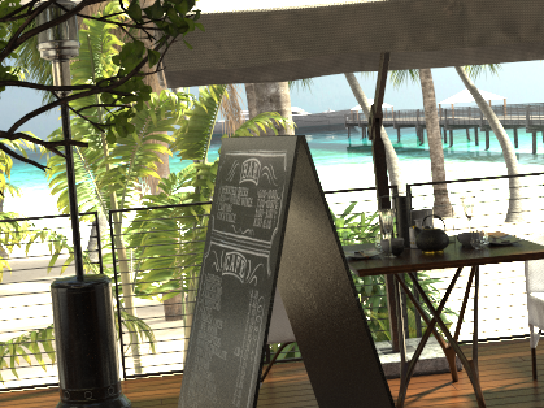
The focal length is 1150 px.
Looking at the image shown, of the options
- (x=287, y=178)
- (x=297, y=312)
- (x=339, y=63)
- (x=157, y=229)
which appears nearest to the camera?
(x=287, y=178)

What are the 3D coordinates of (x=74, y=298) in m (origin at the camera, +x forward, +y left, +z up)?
(5.70, 0.97, -0.46)

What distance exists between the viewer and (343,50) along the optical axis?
4.39m

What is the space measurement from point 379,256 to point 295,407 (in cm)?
91

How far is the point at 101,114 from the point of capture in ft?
41.8

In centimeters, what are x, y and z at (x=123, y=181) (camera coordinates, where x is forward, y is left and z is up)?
(1319, 169, 26)

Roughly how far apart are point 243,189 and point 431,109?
31.3 meters

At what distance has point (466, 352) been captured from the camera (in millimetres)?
6678

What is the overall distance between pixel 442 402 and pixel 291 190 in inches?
91.5

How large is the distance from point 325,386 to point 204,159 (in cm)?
739

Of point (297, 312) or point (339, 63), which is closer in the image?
point (297, 312)

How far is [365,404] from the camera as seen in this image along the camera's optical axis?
408 centimetres

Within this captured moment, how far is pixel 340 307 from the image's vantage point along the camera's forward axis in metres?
3.94

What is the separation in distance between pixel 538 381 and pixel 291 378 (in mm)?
1357

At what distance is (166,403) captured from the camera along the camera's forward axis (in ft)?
19.9

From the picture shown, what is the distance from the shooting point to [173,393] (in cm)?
630

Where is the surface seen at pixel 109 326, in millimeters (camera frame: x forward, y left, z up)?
(5794, 811, -613)

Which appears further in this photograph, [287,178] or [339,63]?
[339,63]

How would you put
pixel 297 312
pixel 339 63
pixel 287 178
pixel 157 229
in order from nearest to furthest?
pixel 287 178 < pixel 297 312 < pixel 339 63 < pixel 157 229

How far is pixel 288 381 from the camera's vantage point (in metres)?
6.34

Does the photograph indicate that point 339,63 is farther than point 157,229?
No

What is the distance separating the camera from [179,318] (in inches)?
808

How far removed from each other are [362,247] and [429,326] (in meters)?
0.57
